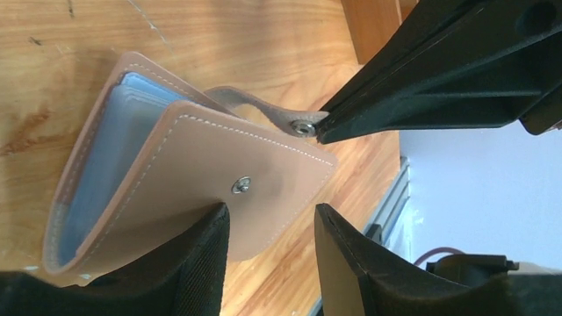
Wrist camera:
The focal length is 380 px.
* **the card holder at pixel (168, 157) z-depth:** 0.112m
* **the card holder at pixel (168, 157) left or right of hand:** left
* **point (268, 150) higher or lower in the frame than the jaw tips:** higher
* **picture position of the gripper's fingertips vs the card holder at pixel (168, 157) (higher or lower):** lower
